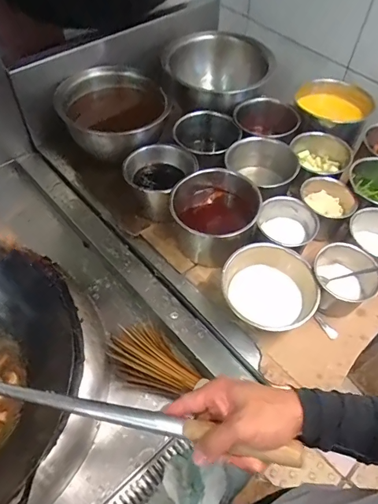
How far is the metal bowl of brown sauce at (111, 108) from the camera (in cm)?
88.1
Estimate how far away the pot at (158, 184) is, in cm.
83.4
